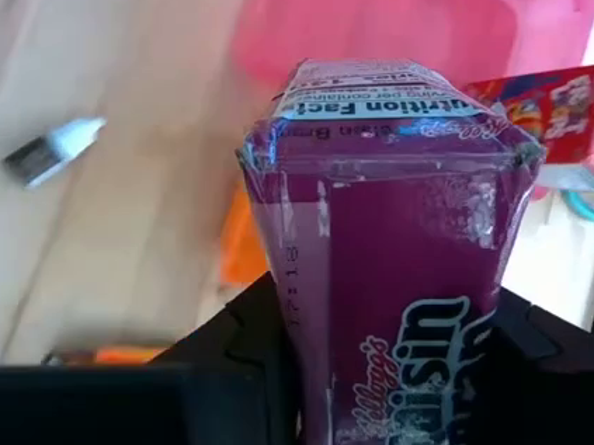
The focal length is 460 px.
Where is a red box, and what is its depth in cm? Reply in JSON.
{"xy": [575, 105], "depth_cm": 29.5}
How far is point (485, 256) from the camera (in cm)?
6.3
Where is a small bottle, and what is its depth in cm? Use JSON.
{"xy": [54, 149], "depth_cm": 22.4}
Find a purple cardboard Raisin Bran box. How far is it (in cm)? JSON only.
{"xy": [391, 170], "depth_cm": 5.9}
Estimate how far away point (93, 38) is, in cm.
24.4
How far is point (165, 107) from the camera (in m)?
0.266
